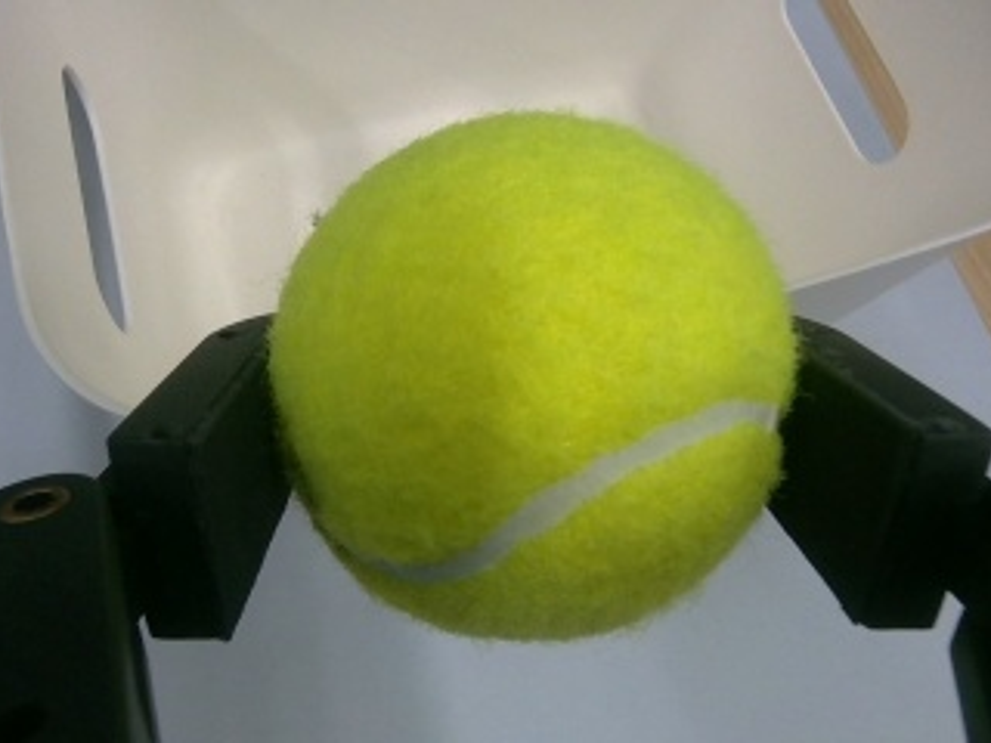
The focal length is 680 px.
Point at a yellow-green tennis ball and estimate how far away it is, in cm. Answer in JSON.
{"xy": [528, 373], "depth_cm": 6.7}
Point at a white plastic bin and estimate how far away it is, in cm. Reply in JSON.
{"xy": [435, 94], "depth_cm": 31.6}
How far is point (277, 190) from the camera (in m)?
0.30
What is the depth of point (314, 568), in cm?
26.3
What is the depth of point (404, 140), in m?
0.32
